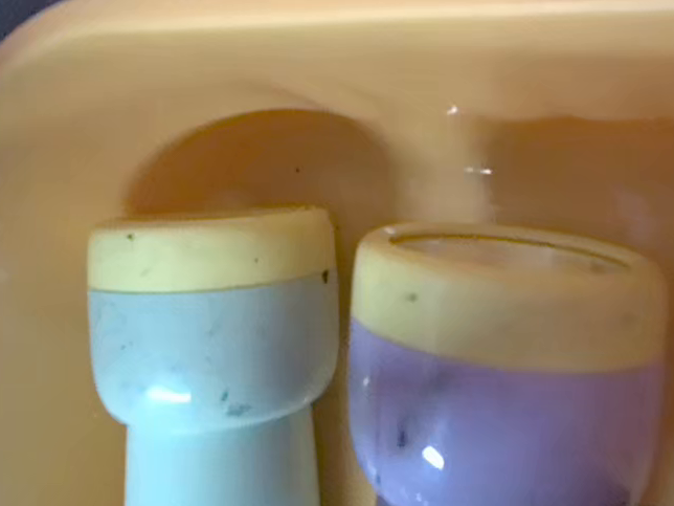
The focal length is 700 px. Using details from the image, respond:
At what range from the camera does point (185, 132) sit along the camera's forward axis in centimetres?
13.2

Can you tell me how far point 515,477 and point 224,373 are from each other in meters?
0.05

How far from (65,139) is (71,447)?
0.06 meters

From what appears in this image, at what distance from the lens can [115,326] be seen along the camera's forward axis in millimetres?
124

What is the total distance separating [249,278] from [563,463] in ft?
0.18

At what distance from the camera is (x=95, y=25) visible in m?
0.10

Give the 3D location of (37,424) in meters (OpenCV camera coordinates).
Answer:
(-0.057, 0.030, 0.146)

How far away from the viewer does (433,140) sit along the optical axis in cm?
12.6

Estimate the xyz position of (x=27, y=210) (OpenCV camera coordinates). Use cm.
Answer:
(-5.6, -0.8, 13.4)

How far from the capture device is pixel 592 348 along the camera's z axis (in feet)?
0.29

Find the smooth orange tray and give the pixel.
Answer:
[597, 2]

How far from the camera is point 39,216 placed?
0.446 ft

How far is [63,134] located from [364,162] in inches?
2.13

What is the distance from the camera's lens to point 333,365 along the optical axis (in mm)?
133

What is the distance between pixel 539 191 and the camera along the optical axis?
0.12 meters
